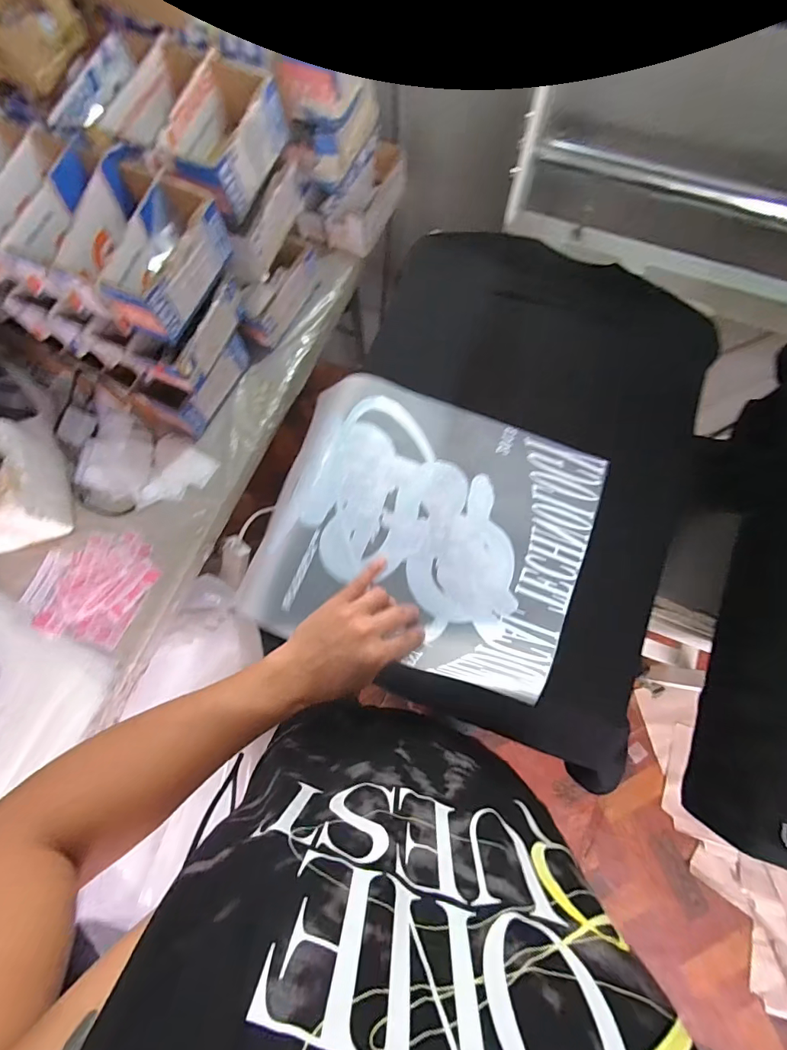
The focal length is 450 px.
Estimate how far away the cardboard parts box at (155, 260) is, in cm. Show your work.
Edge pixels: (204, 191), (132, 328)
Actual span ≈ 18.2 cm
Apparent span = √((204 − 132)² + (328 − 191)²) = 155 px
Distance = focal length × actual span / apparent span = 450 × 18.2 / 155 = 52.8 cm
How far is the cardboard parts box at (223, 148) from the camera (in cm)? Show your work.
Edge pixels: (261, 71), (195, 183)
Actual span ≈ 16.7 cm
Apparent span = √((261 − 195)² + (183 − 71)²) = 130 px
Distance = focal length × actual span / apparent span = 450 × 16.7 / 130 = 57.8 cm
